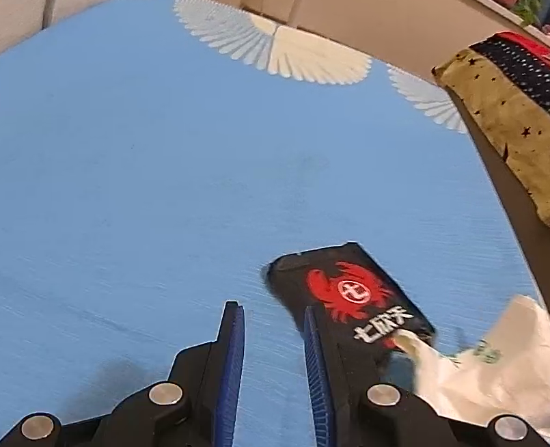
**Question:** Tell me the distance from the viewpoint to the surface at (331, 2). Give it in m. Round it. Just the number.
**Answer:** 1.38

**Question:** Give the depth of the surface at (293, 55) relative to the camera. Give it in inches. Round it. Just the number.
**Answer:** 18

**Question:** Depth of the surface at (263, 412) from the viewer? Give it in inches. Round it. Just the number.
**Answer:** 6

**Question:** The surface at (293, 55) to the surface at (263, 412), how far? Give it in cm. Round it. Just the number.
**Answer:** 41

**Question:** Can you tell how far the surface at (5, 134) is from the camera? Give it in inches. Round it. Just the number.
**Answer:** 9

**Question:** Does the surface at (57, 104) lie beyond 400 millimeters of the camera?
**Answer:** No

